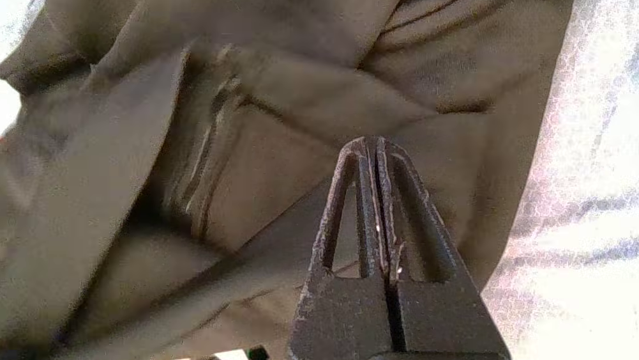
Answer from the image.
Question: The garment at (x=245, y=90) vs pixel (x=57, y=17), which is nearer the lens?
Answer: the garment at (x=245, y=90)

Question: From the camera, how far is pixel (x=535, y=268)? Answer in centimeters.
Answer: 24.7 cm

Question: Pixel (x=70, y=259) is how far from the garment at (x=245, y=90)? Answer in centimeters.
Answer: 13.2 cm

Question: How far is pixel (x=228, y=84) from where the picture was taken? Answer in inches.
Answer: 8.8 in

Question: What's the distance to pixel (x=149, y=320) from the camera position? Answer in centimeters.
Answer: 23.4 cm

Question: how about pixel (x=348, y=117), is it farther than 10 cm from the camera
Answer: yes

